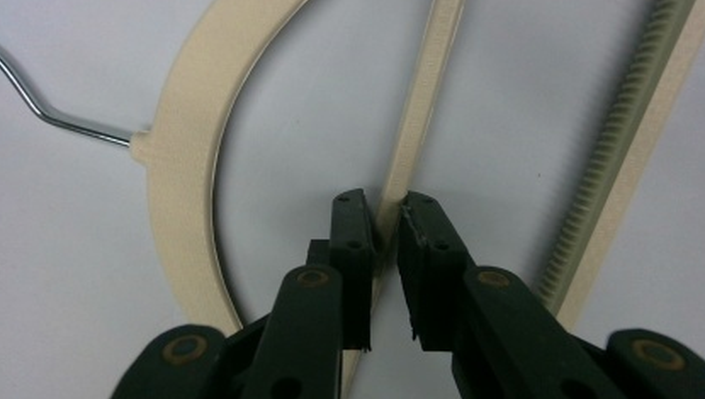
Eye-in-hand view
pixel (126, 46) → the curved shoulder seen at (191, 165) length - 36 mm
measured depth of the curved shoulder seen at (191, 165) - 107 mm
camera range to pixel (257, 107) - 103 mm
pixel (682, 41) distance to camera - 93 mm
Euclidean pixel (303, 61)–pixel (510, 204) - 72 mm
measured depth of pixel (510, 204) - 108 mm
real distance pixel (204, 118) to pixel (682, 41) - 127 mm
